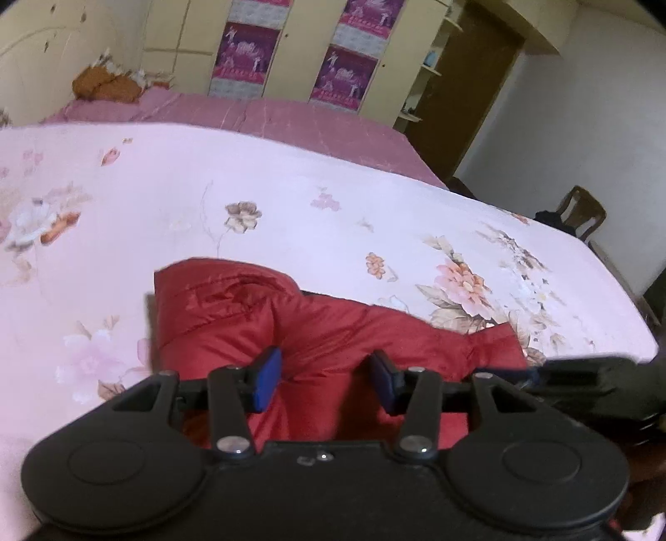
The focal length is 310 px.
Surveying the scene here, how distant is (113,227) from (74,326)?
10.5 centimetres

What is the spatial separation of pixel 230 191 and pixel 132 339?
0.201 meters

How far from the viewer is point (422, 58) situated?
1.830 meters

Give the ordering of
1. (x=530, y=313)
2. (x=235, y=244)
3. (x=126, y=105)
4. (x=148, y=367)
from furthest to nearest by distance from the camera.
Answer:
(x=126, y=105) → (x=530, y=313) → (x=235, y=244) → (x=148, y=367)

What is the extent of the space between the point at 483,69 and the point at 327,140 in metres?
2.308

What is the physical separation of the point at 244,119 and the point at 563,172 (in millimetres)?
2519

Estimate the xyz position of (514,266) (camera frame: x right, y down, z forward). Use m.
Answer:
(0.315, -0.042, 0.458)

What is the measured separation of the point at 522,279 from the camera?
434 mm

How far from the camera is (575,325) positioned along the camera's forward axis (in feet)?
1.342

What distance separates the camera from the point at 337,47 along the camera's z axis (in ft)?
5.566

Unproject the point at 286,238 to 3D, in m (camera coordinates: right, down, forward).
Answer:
(-0.039, -0.051, 0.297)

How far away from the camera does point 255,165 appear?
14.66 inches

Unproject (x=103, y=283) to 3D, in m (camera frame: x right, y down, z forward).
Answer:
(-0.164, -0.006, 0.187)

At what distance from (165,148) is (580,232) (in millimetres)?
2664

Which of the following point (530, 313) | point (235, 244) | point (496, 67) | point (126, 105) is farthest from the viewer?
point (496, 67)

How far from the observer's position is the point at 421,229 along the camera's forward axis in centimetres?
41.6

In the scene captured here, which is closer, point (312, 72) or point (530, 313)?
point (530, 313)

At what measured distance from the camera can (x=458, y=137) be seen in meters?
2.818

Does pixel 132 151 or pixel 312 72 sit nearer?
pixel 132 151

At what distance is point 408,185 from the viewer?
20.01 inches

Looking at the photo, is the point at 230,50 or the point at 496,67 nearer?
the point at 230,50

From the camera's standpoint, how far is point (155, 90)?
4.071 ft

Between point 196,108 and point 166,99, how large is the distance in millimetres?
216
